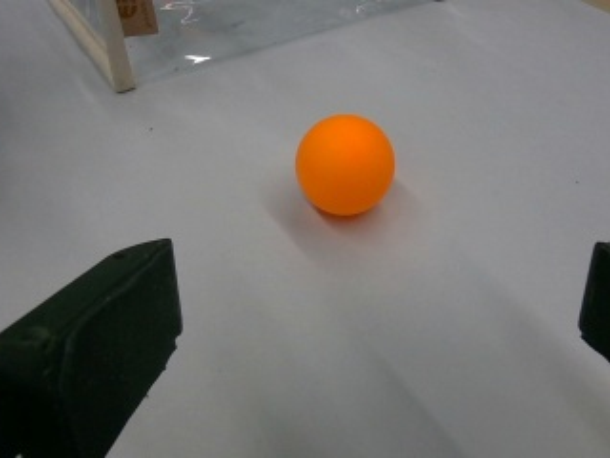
> Distance of the spot at pixel column 332, row 138 from the lens?
(A) 0.262m (B) 0.747m (C) 0.155m (D) 0.443m
(C)
> Can you see whether the spot at pixel column 523, row 249 or the spot at pixel column 511, row 60 is farther from the camera?
(A) the spot at pixel column 511, row 60 (B) the spot at pixel column 523, row 249
(A)
> Could you figure out which of the spot at pixel column 374, row 287 and the spot at pixel column 485, row 20 is farther away?
(A) the spot at pixel column 374, row 287 (B) the spot at pixel column 485, row 20
(B)
> How far is the spot at pixel column 391, row 71 to the spot at pixel column 374, row 287?
(A) 0.153m (B) 0.075m (C) 0.638m (D) 0.312m
(A)
> Is the camera closer to the spot at pixel column 391, row 71 than to the spot at pixel column 323, row 147?
(A) Yes (B) No
(B)
> What's the spatial distance between the spot at pixel column 511, row 60 and the spot at pixel column 523, row 249?
(A) 0.098m (B) 0.158m (C) 0.061m
(B)
> Estimate, in the real 3D scene, the distance from the spot at pixel column 323, row 147 to the spot at pixel column 332, row 138.
0.005m.
